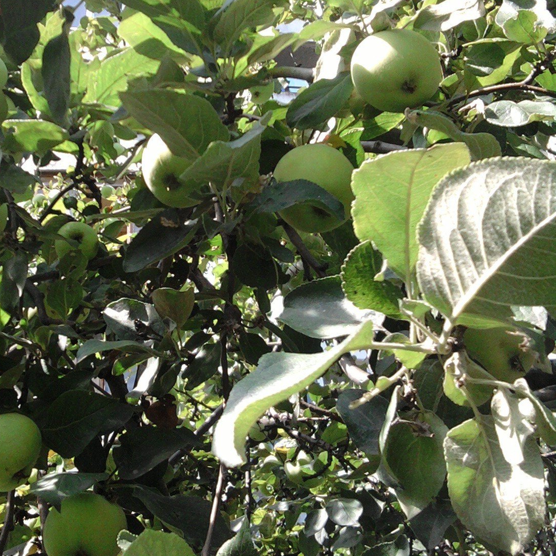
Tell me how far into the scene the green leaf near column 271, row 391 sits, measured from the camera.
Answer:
40.8 cm
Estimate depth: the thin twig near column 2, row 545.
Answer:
65.8 cm
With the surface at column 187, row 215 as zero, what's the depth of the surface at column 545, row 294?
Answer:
-25.6 cm
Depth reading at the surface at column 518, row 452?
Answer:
46.4 cm
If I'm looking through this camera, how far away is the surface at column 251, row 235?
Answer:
65.5 cm
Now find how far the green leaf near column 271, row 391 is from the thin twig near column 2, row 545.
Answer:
33.1 cm
